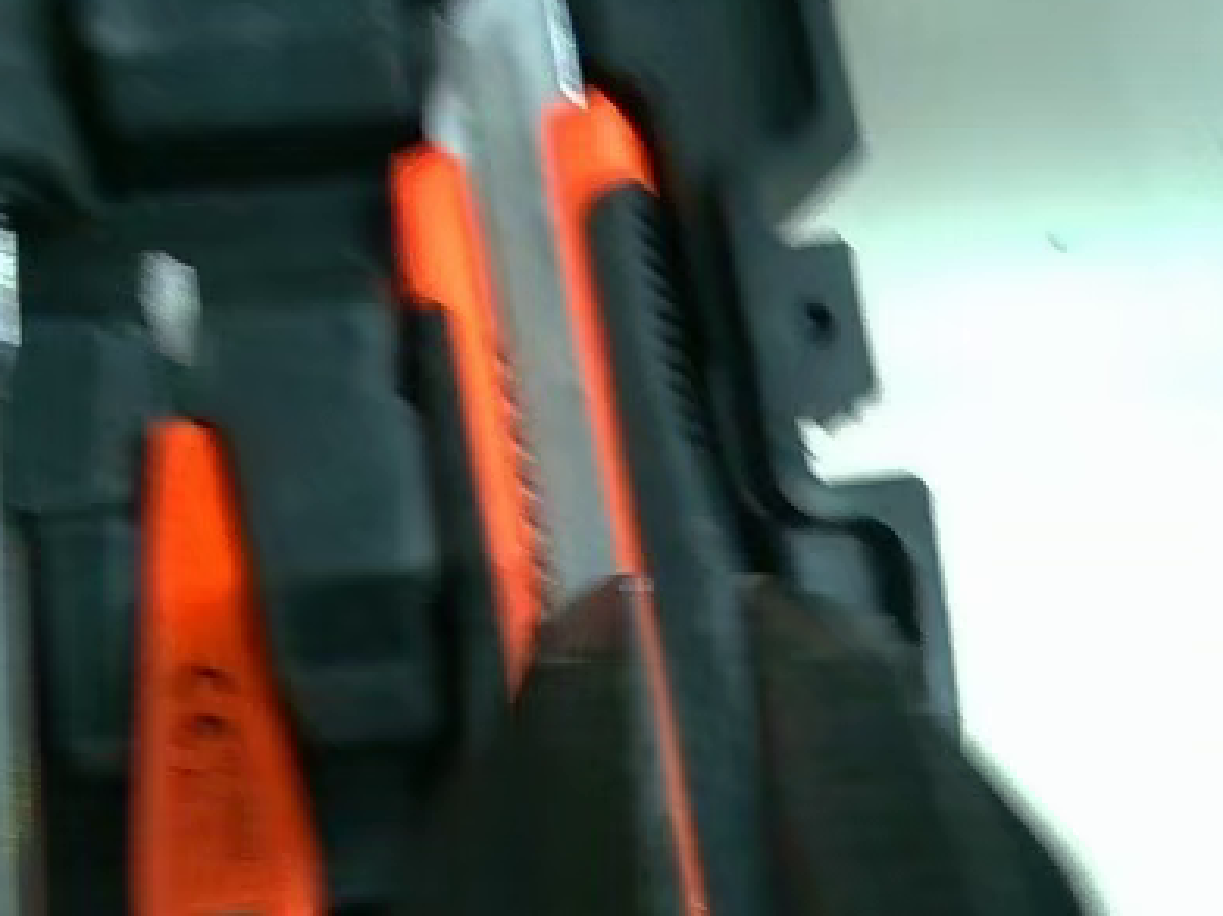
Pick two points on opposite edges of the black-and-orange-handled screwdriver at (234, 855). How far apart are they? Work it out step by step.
Physical size ≈ 1.9 cm
Edges: (132, 863), (316, 850)
Size in pixels = √((316 − 132)² + (863 − 850)²) = 184 px
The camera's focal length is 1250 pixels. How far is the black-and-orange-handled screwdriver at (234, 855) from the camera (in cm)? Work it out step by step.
Distance from the camera = focal length × physical size / size in pixels = 1250 × 1.9 / 184 = 12.9 cm
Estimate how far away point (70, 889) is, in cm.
13.0
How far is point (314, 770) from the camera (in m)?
0.137
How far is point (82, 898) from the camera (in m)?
0.130
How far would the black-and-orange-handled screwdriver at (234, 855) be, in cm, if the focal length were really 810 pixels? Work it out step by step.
Distance from the camera = focal length × physical size / size in pixels = 810 × 1.9 / 184 = 8.4 cm
